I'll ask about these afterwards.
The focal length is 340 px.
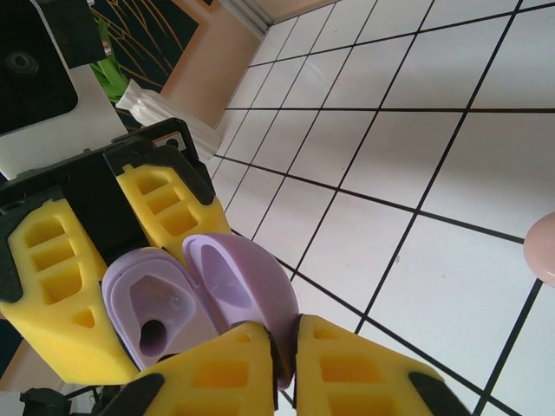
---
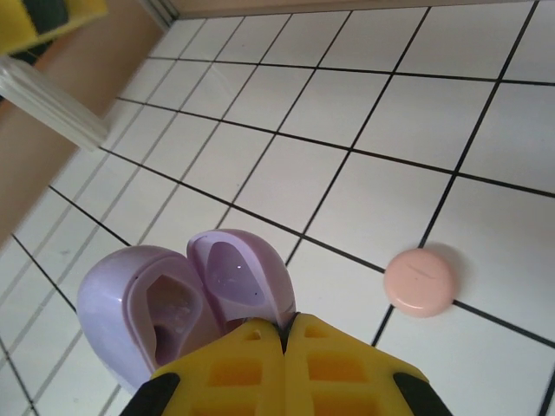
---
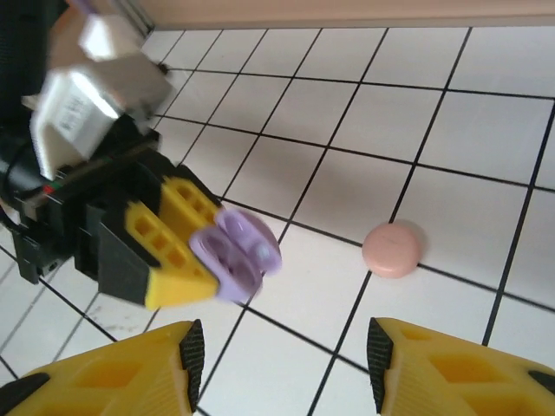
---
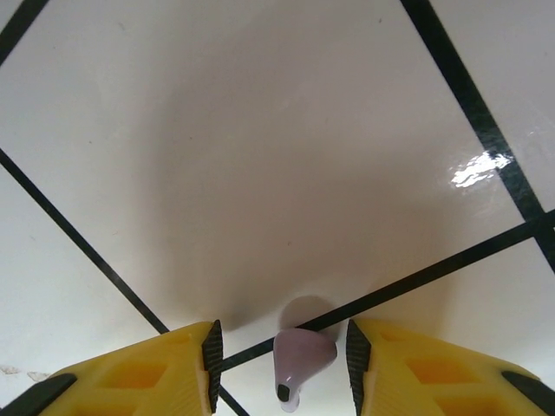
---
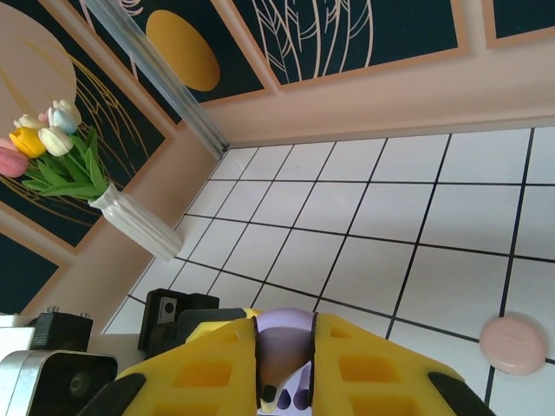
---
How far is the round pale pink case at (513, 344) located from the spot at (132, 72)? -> approximately 792 mm
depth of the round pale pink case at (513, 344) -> approximately 297 mm
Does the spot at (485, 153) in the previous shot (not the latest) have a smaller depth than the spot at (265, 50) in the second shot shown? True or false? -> true
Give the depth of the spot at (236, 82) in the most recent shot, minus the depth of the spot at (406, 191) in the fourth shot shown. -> 625 mm
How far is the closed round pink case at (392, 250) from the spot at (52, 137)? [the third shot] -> approximately 255 mm
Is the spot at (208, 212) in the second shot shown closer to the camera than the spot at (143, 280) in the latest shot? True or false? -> true
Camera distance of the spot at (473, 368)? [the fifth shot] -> approximately 318 mm
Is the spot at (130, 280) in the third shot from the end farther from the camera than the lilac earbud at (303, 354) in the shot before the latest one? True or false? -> true
